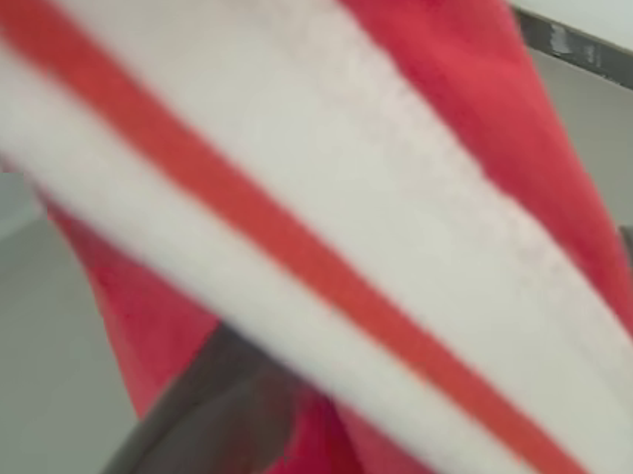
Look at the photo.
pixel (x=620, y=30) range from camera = 722 millimeters
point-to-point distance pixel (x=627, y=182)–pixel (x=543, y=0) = 247 millimeters
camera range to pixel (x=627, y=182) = 663 millimeters
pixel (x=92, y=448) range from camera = 600 millimeters
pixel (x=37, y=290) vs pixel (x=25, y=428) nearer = Pixel (x=25, y=428)
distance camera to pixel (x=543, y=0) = 782 millimeters
